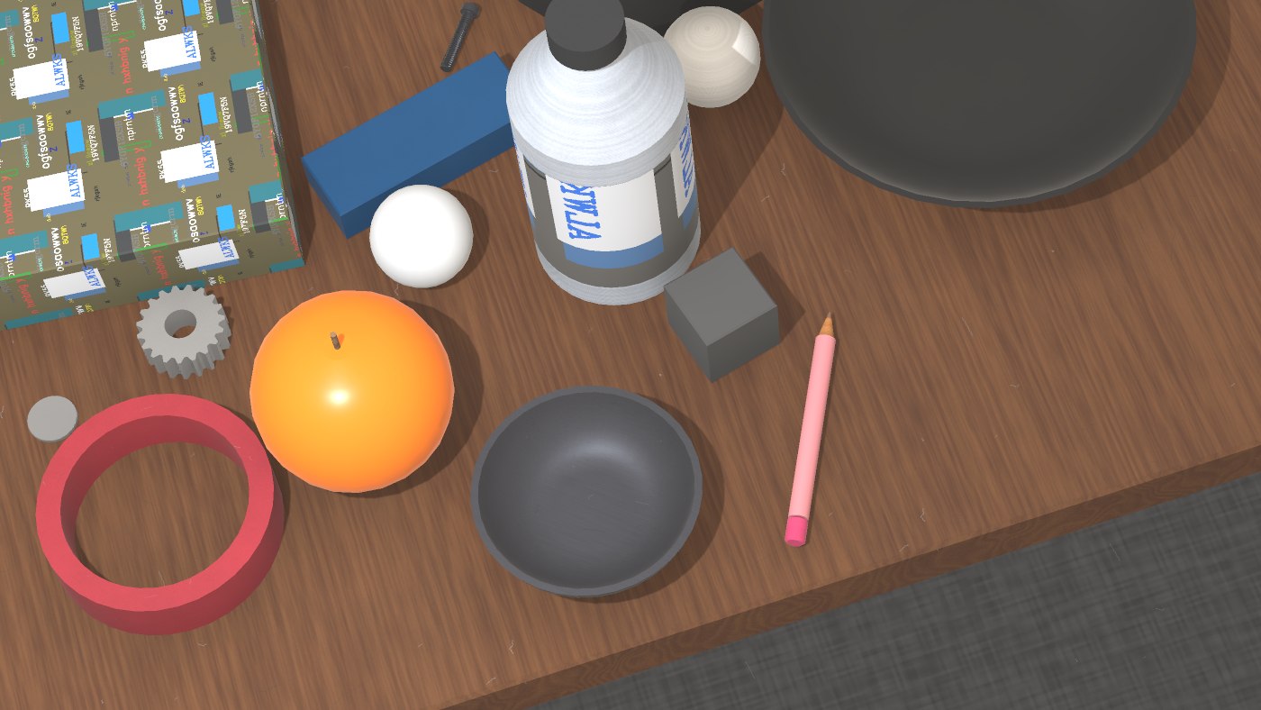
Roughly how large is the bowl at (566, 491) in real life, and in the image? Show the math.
Actual span ≈ 9.1 cm
Opposite edges: (471, 491), (702, 491)
Apparent span = 702 - 471 = 231 px
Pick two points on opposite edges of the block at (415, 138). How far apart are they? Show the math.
Actual span ≈ 4.0 cm
Opposite edges: (397, 105), (442, 186)
Apparent span = sqrt((442 - 397)^2 + (186 - 105)^2) = 93 px
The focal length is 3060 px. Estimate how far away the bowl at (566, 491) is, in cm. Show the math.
Depth = focal length * actual span / apparent span = 3060 * 9.1 / 231 = 120.5 cm
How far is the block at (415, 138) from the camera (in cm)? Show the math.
Depth = focal length * actual span / apparent span = 3060 * 4.0 / 93 = 131.6 cm
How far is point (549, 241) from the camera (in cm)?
124.5
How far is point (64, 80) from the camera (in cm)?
129.7
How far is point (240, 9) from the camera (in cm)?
130.8
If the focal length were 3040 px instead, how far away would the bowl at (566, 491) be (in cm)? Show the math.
Depth = focal length * actual span / apparent span = 3040 * 9.1 / 231 = 119.8 cm
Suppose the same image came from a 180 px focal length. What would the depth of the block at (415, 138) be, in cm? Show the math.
Depth = focal length * actual span / apparent span = 180 * 4.0 / 93 = 7.7 cm
